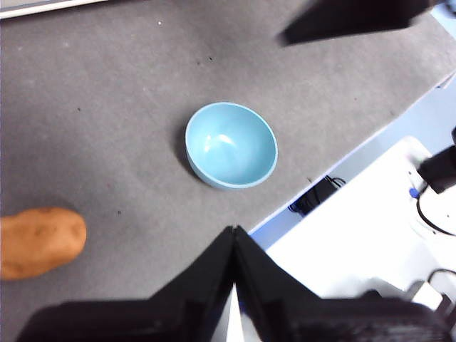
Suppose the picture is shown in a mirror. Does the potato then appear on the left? no
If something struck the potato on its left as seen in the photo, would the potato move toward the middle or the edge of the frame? the middle
